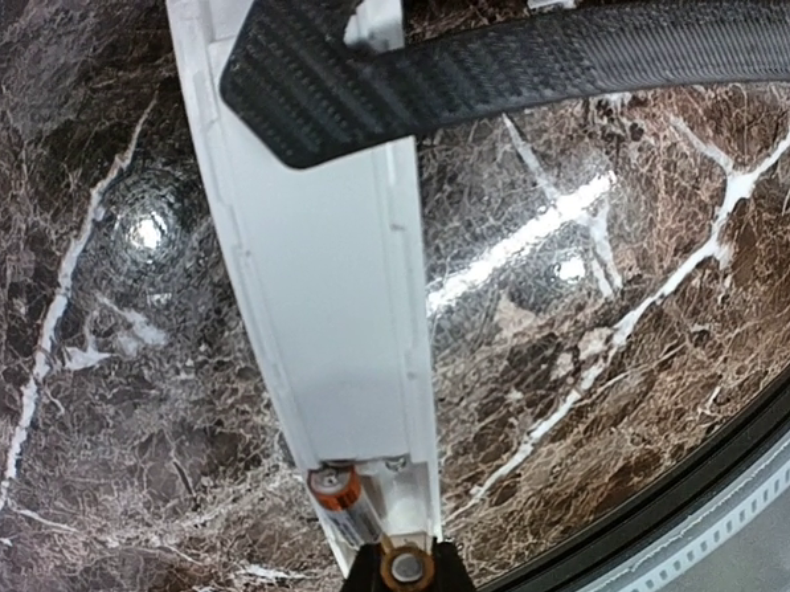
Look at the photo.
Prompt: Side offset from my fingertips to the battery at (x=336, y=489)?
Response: 15 millimetres left.

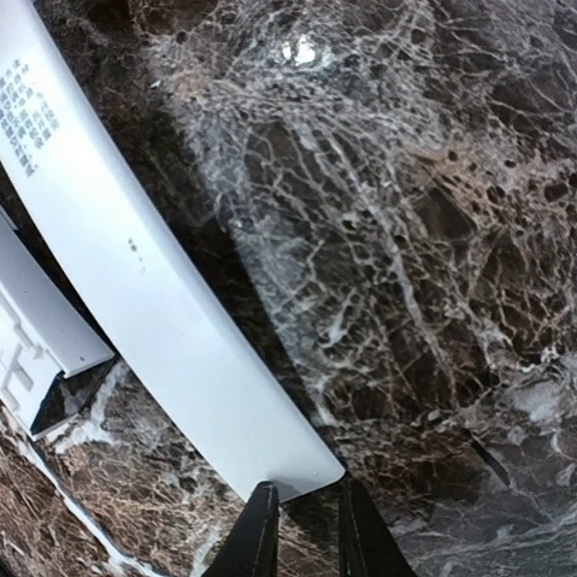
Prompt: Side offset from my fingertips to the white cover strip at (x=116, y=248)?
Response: 41 millimetres left.

